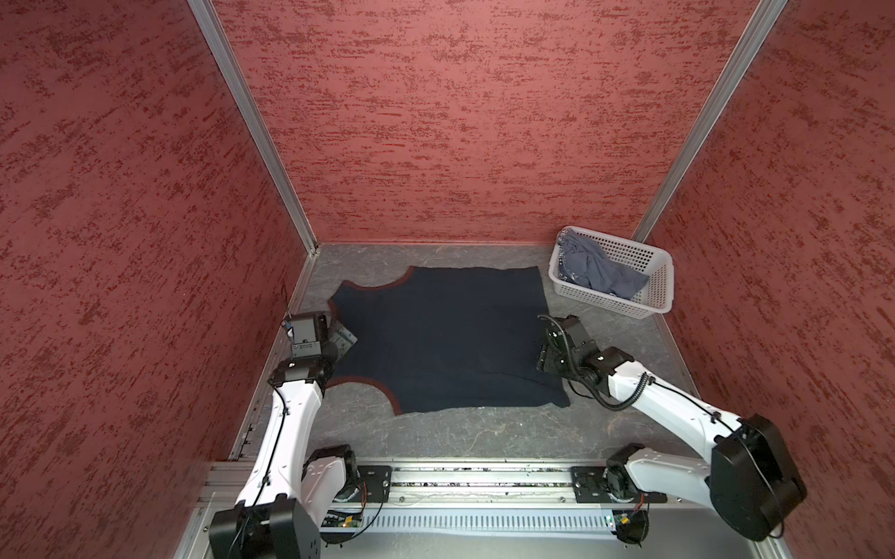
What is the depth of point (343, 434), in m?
0.825
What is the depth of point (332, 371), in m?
0.622
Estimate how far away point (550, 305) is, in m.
1.085
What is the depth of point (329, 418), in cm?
84.4
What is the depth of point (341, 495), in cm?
69.0
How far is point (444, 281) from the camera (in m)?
1.123
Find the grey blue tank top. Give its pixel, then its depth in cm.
(581, 261), 103.7 cm
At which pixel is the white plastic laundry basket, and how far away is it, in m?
(613, 273), 1.093 m
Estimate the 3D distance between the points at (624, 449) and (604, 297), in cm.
43.1
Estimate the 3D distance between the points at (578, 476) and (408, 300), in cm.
66.3
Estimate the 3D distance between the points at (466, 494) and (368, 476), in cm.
22.5
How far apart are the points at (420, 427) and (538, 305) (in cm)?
50.6
